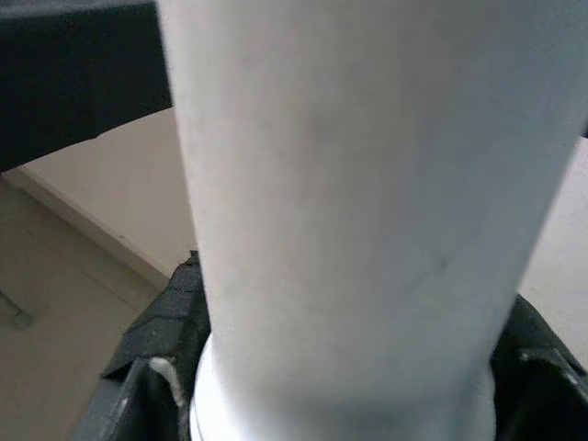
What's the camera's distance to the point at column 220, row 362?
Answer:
5.8 centimetres
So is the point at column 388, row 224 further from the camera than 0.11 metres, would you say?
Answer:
no
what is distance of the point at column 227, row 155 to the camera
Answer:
4.5 centimetres
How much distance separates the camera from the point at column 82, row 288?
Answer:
83.0 centimetres
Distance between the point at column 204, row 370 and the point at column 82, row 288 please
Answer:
90.2 centimetres
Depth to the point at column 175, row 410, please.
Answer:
6.2 centimetres
